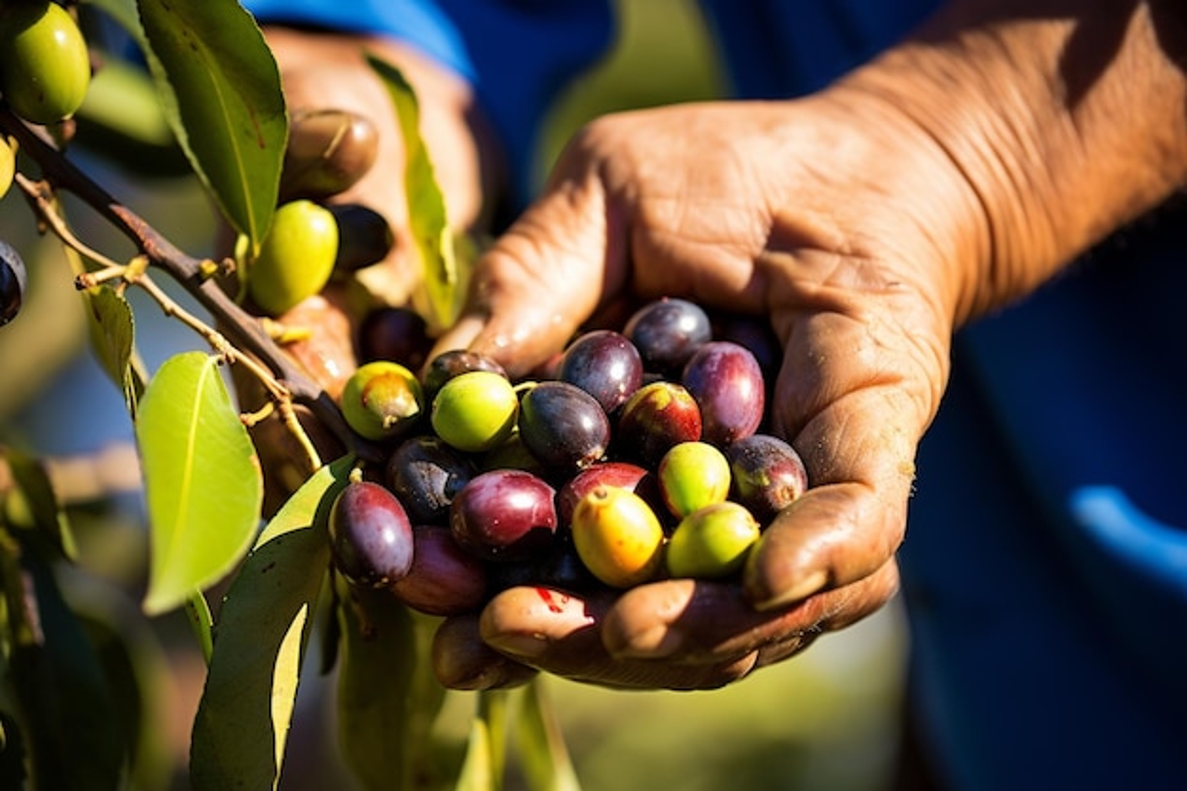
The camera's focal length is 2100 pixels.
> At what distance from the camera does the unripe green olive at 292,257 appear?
Around 412mm.
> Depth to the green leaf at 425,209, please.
Around 433mm.
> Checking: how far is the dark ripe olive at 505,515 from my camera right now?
Around 363mm.
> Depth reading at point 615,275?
Around 450mm.
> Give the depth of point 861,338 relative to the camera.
Around 401mm.
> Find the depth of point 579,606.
Around 359mm.
